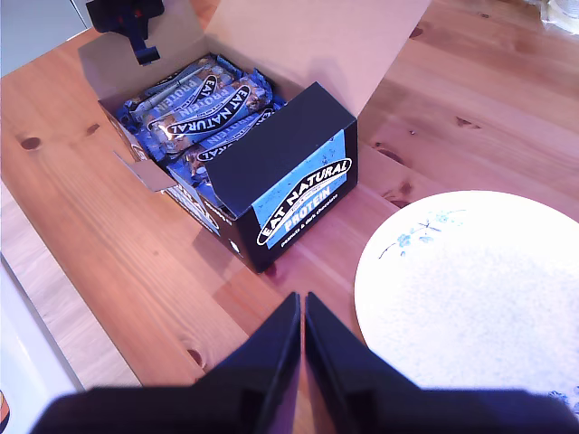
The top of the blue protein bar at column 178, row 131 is 79 mm above the table.
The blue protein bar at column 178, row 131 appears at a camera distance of 396 mm.
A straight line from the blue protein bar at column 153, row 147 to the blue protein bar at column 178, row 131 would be 30 mm long.
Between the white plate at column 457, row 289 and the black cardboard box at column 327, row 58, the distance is 233 mm.
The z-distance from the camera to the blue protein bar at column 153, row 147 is 401 mm.
